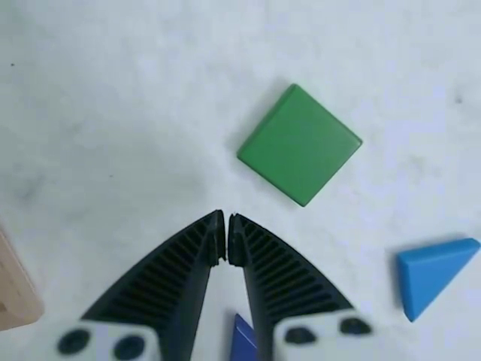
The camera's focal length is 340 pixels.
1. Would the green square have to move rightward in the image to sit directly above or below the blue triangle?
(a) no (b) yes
b
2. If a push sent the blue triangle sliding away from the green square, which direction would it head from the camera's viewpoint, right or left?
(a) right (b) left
a
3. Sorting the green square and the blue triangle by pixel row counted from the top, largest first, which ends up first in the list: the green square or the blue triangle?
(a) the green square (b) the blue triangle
b
